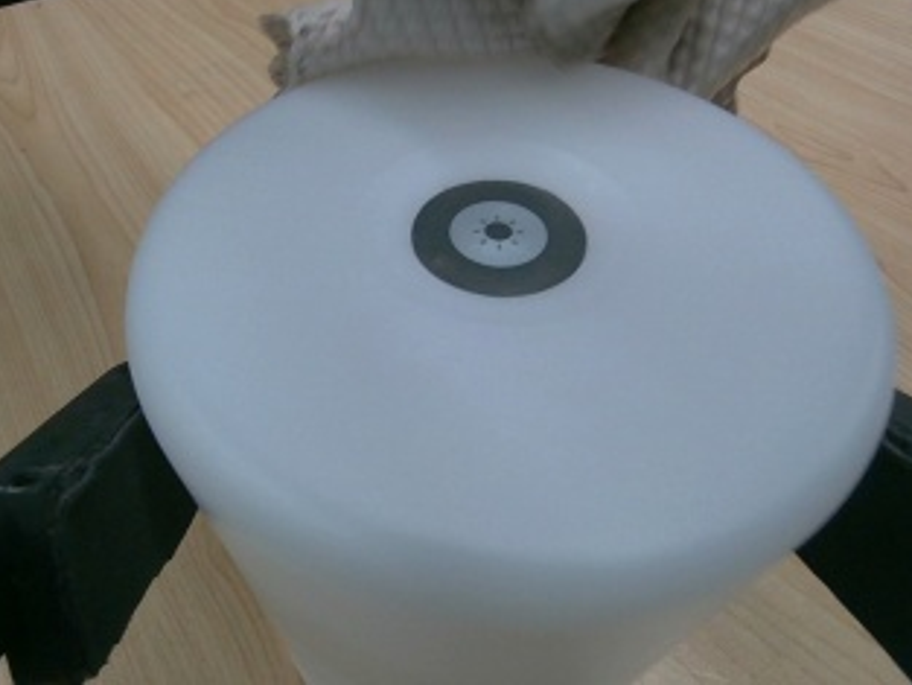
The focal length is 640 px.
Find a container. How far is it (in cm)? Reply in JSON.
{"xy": [502, 392], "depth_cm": 6.0}
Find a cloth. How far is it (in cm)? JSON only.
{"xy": [502, 21], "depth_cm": 8.6}
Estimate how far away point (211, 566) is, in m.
0.166
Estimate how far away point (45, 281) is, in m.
0.236
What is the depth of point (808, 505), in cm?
5.6
